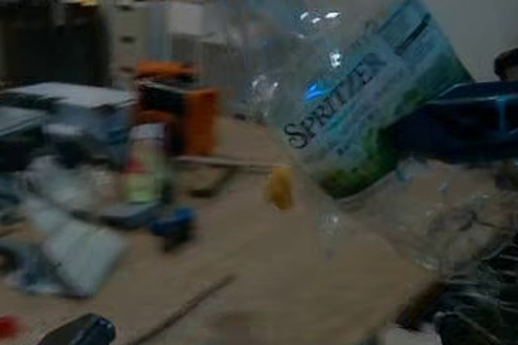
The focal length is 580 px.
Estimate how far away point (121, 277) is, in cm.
45.4
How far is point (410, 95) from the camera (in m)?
0.224
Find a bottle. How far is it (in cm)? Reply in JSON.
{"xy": [345, 51], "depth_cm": 21.9}
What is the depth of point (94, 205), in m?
0.570
